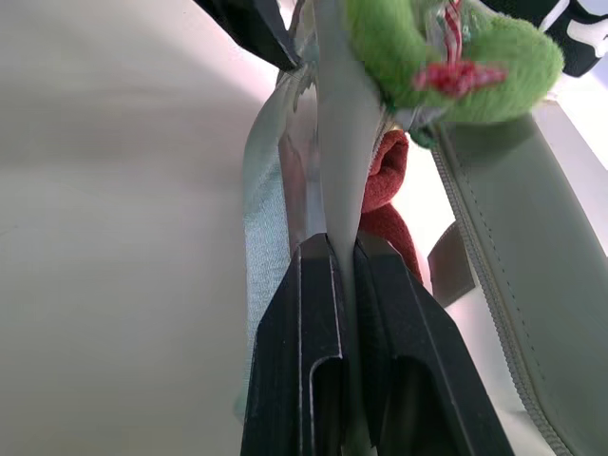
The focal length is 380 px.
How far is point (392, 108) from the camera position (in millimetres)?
103

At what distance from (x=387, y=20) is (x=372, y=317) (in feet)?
0.269

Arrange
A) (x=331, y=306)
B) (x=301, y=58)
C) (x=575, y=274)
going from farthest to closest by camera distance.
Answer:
(x=301, y=58)
(x=575, y=274)
(x=331, y=306)

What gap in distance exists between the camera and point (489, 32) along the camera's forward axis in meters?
0.109

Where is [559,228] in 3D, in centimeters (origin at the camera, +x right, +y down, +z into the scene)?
(7.1, 0.0, 10.2)

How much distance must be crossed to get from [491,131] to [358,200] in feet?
0.184

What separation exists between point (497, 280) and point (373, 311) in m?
0.055

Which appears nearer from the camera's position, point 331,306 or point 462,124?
point 331,306

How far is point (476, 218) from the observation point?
0.355ft

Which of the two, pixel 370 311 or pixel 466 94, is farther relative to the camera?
pixel 466 94

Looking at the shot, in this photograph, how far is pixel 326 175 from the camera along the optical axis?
9.2 centimetres

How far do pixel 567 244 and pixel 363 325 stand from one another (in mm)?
69

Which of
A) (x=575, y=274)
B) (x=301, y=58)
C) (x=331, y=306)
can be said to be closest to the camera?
(x=331, y=306)

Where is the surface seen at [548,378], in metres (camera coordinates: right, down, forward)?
(0.060, 0.036, 0.090)

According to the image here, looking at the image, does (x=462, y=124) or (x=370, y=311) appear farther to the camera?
(x=462, y=124)

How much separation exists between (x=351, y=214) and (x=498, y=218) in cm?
4.9

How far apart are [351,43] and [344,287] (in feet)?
0.228

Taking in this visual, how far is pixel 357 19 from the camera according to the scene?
10.3 cm

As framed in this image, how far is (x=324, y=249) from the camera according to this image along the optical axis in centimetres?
7.6

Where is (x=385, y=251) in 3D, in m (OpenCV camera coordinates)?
(0.017, 0.005, 0.076)

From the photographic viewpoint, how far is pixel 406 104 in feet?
0.337

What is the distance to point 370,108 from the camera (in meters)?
0.099

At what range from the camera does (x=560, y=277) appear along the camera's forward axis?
0.097m
